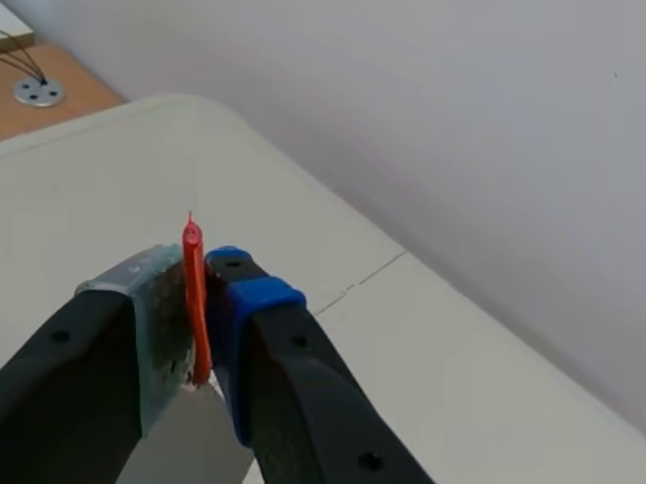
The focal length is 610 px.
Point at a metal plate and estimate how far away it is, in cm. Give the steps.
Pixel: (33, 93)
Edge pixels: (14, 91), (64, 94)
Apparent size = √((64 - 14)² + (94 - 91)²) = 50 px
Real size ≈ 7.0 cm
Distance from the camera = focal length · real size / apparent size = 610 · 7.0 / 50 = 85.4 cm
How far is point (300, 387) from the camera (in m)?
0.078
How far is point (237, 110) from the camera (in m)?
0.775
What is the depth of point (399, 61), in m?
0.594
